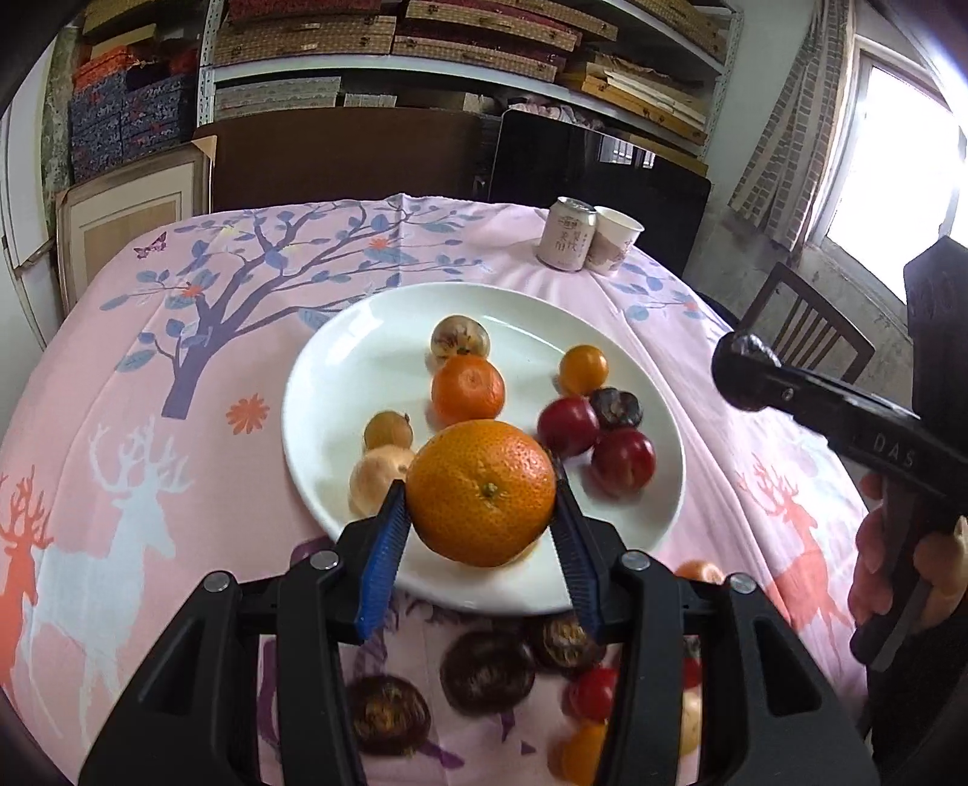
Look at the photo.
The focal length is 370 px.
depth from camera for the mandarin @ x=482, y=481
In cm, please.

10 cm.

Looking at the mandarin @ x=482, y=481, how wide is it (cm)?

Probably around 5 cm.

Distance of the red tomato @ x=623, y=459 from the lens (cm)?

Close to 20 cm.

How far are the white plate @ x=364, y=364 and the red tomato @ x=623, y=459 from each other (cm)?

I get 18 cm.

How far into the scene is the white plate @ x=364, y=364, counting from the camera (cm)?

25 cm, roughly.

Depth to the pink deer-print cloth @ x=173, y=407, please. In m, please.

I'd estimate 0.20 m.

